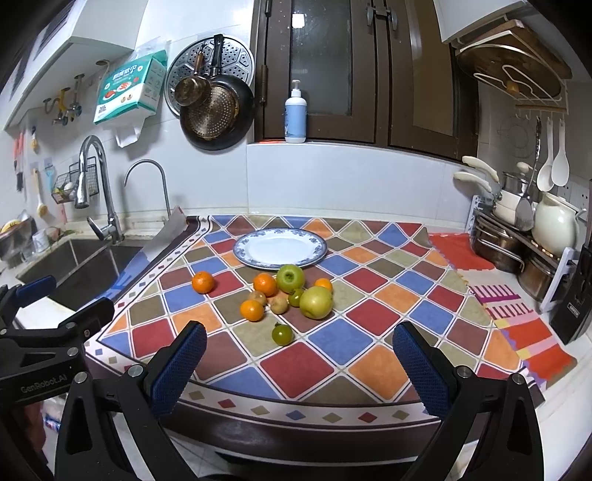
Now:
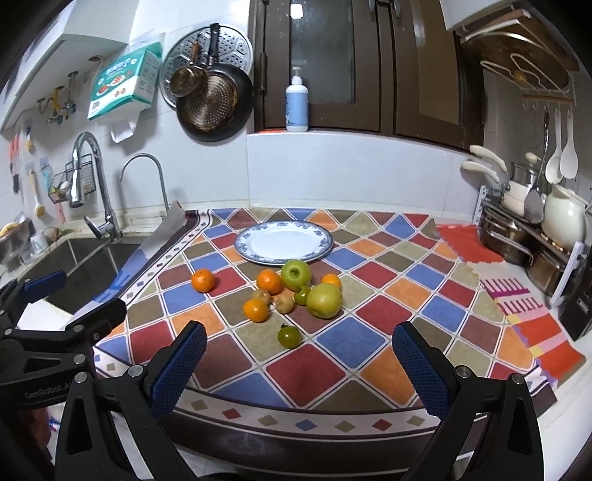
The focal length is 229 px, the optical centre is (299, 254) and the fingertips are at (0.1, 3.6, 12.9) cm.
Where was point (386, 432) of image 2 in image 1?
[370, 424]
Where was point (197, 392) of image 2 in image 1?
[194, 383]
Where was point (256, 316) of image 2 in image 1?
[252, 316]
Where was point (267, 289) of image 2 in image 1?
[263, 291]
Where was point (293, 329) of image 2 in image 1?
[287, 328]
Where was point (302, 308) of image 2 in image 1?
[295, 310]
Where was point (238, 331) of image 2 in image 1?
[234, 329]
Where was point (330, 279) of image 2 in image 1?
[322, 283]
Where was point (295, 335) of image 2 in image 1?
[288, 334]
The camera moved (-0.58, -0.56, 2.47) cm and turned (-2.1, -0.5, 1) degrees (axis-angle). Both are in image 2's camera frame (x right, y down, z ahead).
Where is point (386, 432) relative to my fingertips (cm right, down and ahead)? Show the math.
Same point in image 1: (370, 424)
Lens distortion: too large to triangulate
Depth by eye ≈ 16.3 cm
Right of the camera ≈ 8.6 cm
Down from the camera ≈ 17.7 cm
From the fingertips = (right, down, depth) − fingertips = (8.6, 17.7, 16.3) − (0.1, 3.6, 12.9) = (8.5, 14.1, 3.4) cm
Would the fingertips close on that exact spot? no
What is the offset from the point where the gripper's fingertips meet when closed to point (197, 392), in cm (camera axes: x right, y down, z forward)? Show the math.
Same point in image 1: (194, 383)
Lens distortion: too large to triangulate
Depth by eye ≈ 20.5 cm
Right of the camera ≈ -11.6 cm
Down from the camera ≈ 15.5 cm
From the fingertips = (right, down, depth) − fingertips = (-11.6, 15.5, 20.5) − (0.1, 3.6, 12.9) = (-11.7, 11.9, 7.6) cm
Would the fingertips close on that exact spot? no
